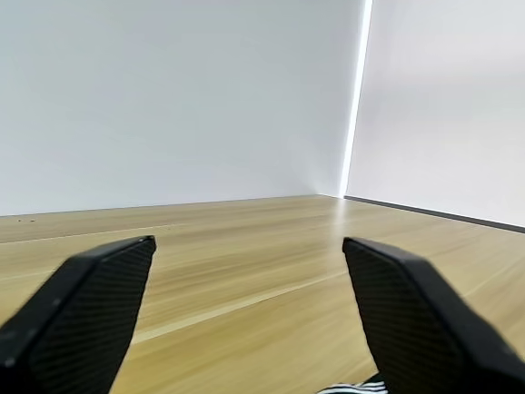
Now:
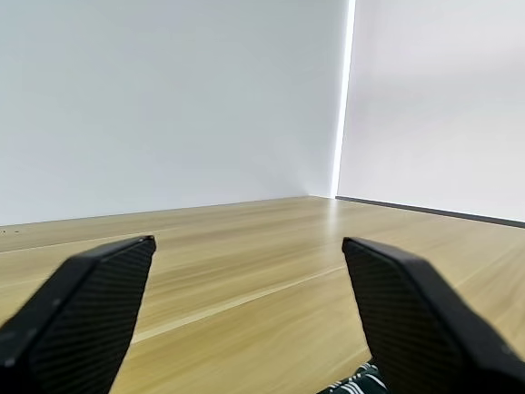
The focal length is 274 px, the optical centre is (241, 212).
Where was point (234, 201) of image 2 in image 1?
[243, 198]
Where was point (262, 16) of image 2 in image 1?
[277, 12]
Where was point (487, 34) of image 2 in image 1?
[506, 38]
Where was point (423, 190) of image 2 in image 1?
[434, 193]
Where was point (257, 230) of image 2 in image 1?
[266, 228]
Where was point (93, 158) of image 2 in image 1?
[105, 151]
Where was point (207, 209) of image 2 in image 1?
[216, 205]
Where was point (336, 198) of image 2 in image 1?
[345, 198]
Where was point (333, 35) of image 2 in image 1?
[349, 33]
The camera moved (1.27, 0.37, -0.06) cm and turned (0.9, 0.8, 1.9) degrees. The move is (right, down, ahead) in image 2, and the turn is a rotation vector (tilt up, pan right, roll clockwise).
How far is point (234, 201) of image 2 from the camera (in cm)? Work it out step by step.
In image 1: (243, 198)
Lens distortion: small
Corrected for the turn = (243, 198) rotated by (-0.9, -0.8, -1.9) degrees = (239, 202)
Disparity in x = 239 - 234 = 5 px, too small to triangulate
Depth by eye ≈ 78.2 cm
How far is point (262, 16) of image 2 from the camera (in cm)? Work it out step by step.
In image 1: (277, 12)
Lens distortion: small
Corrected for the turn = (277, 12) rotated by (-0.9, -0.8, -1.9) degrees = (266, 18)
Disparity in x = 266 - 262 = 4 px, too small to triangulate
Depth by eye ≈ 67.5 cm
